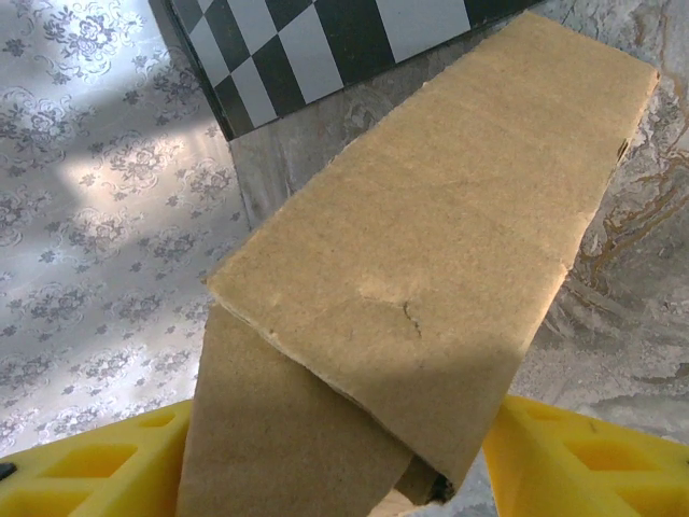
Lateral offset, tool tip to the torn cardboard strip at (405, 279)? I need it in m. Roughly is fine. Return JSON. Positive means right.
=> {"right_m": 0.01}
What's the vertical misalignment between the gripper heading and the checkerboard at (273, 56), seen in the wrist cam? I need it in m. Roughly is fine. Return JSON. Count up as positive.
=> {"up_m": 0.07}
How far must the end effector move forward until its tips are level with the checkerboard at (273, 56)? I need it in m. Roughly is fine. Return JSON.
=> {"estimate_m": 0.20}
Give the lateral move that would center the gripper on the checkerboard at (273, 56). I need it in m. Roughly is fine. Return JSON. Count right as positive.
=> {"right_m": -0.04}
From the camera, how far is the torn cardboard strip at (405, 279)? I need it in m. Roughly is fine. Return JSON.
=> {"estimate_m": 0.07}
